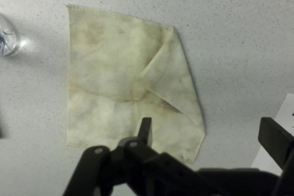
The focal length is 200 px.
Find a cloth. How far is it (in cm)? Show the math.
Location: (108, 68)
Endpoints: (68, 74), (196, 95)
Span in the image = sqrt((196 - 68)^2 + (95 - 74)^2) = 130 px
Physical span: about 23.9 cm
Depth = focal length * physical span / span in the image = 200 * 23.9 / 130 = 36.8 cm
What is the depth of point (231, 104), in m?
0.400
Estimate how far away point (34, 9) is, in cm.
31.3
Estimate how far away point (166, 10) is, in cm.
31.9
